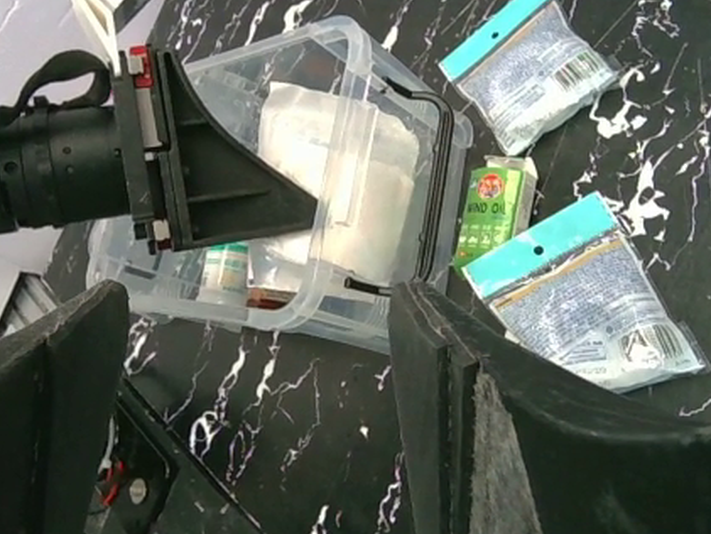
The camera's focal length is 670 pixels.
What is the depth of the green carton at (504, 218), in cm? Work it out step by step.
Actual size ≈ 3.5 cm
Opposite edges: (463, 212), (528, 222)
Size in the image = sqrt((528 - 463)^2 + (222 - 212)^2) = 66 px
Distance from the camera = focal length * actual size / size in the image = 670 * 3.5 / 66 = 35.5 cm
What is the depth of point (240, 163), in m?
0.340
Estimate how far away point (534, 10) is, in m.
0.405
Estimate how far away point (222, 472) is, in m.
0.478
